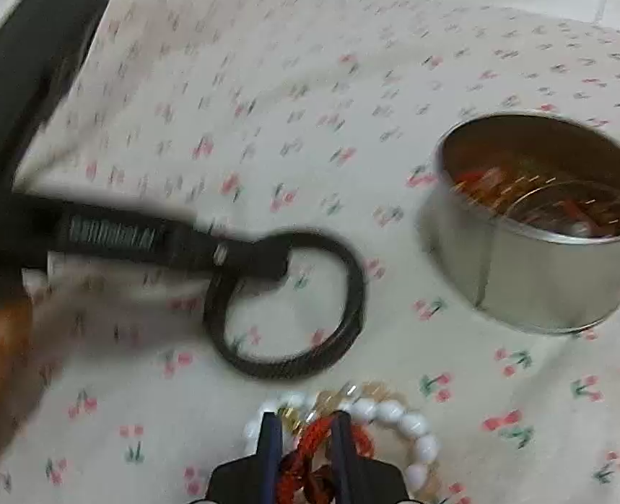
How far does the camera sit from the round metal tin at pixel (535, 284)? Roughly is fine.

That's 6 in.

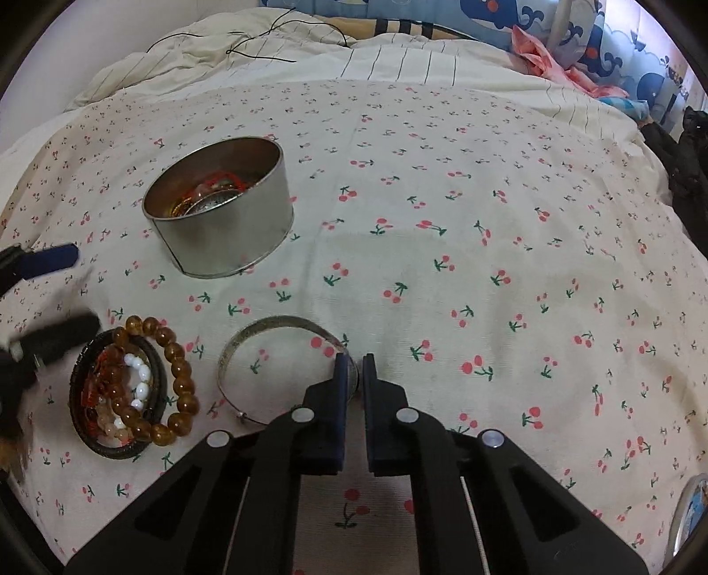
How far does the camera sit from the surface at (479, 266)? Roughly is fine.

That's 6 in.

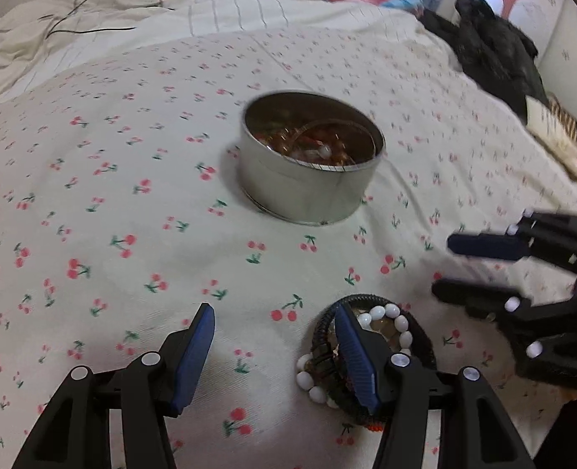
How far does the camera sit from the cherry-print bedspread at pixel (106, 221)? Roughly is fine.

That's 5 in.

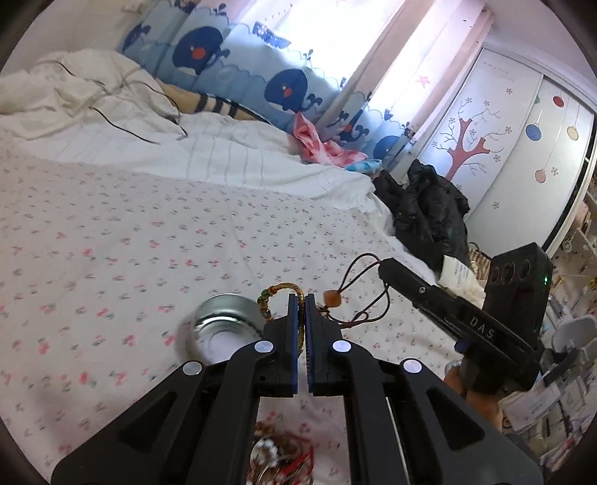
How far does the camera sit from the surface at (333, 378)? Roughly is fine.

That's 3 in.

